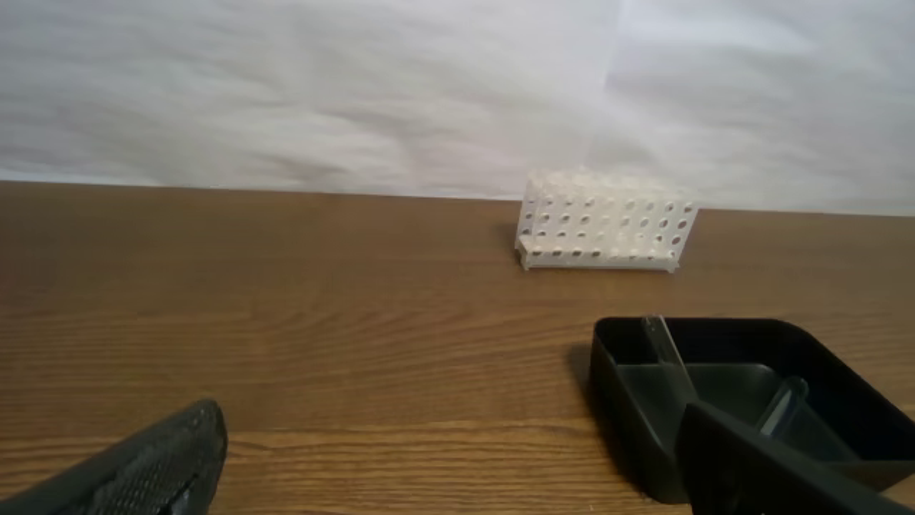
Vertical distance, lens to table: 25 cm.
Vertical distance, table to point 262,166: 3 cm.
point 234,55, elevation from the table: 17 cm.
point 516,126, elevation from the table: 10 cm.
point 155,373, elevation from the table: 0 cm.
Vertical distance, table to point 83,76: 13 cm.
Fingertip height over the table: 17 cm.
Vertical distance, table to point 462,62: 18 cm.
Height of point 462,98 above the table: 14 cm.
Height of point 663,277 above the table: 0 cm.
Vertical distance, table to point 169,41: 18 cm.
